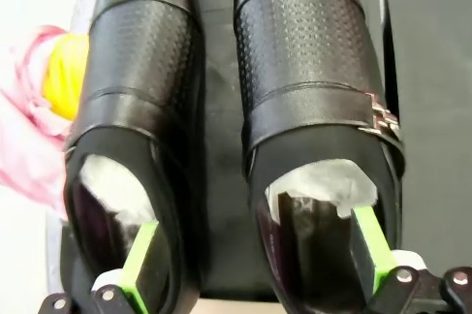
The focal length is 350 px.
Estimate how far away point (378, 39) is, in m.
0.231
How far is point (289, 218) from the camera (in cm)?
16.8
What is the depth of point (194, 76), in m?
0.218
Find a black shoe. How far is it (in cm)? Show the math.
Location: (308, 68)
Edges: (243, 132), (393, 119)
Size in pixels = √((393 − 243)² + (132 − 119)²) = 151 px
Real size ≈ 7.4 cm
Distance = focal length × real size / size in pixels = 350 × 7.4 / 151 = 17.2 cm
